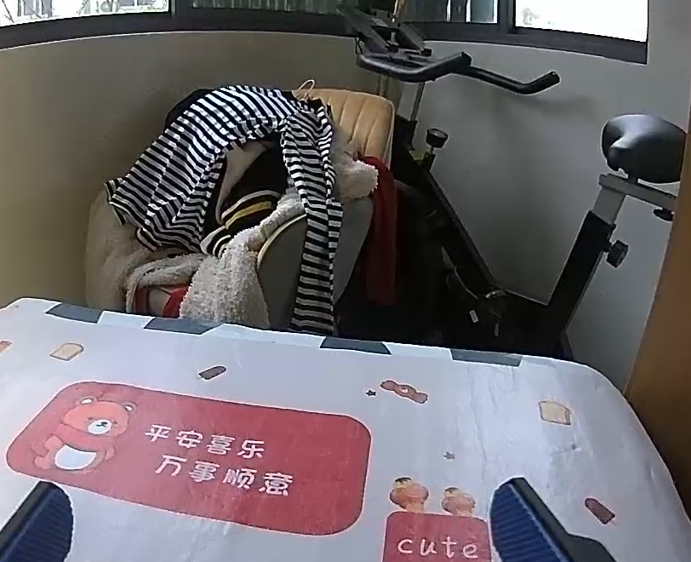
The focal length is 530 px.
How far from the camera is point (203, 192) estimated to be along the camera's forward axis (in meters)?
1.03

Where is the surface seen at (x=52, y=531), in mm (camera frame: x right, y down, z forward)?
(-60, 51, 87)

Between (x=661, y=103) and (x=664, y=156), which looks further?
(x=661, y=103)

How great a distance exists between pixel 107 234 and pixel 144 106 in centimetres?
37.9

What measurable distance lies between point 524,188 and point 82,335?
3.812 feet

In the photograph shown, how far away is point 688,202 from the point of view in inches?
22.06

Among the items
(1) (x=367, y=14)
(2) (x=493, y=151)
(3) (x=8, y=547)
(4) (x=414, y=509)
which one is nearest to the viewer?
(3) (x=8, y=547)

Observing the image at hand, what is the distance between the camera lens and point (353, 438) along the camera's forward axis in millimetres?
541

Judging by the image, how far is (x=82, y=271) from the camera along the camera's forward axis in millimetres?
1254

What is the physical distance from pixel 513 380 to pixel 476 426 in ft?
0.42

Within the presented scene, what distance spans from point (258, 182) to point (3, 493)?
0.75 meters

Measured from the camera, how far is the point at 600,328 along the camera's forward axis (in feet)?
4.12

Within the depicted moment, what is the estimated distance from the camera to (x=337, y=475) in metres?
0.49

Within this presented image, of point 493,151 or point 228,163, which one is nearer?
point 228,163

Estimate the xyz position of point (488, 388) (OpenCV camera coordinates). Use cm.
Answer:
(18.5, 13.3, 64.5)

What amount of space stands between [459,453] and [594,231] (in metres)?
0.67

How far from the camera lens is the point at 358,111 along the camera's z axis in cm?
118.9

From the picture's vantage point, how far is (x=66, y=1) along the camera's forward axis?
1167 mm

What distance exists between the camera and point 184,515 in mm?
419

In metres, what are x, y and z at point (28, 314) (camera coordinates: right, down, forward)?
(-0.520, 0.045, 0.751)

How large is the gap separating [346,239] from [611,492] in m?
0.72

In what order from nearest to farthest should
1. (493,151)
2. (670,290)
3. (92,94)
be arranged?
(670,290) < (92,94) < (493,151)

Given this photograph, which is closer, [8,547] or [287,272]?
[8,547]
